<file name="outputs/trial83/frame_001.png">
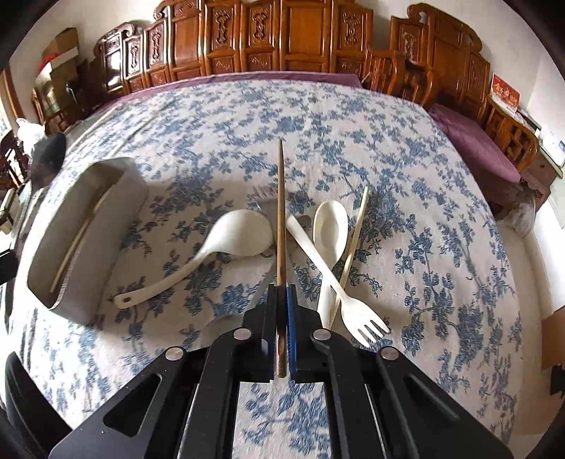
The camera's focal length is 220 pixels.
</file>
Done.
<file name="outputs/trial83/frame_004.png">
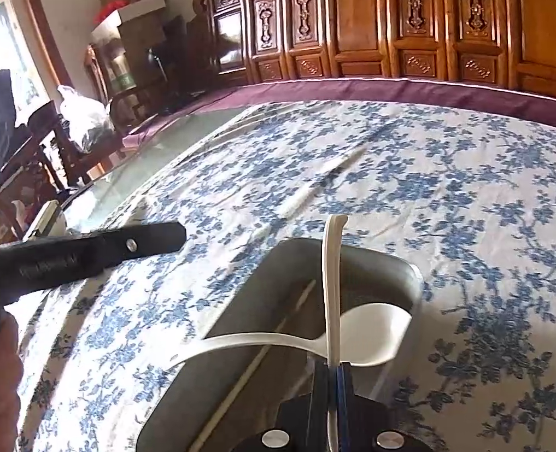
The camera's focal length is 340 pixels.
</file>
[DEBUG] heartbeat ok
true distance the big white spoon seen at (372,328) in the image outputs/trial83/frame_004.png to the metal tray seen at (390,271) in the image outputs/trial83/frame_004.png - 1.7 in
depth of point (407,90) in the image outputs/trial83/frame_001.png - 24.1 in
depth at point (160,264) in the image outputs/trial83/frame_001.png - 7.6 in
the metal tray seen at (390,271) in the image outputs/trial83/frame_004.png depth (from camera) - 8.9 in
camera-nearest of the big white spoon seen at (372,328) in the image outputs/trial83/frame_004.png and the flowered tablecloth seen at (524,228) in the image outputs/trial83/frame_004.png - the big white spoon
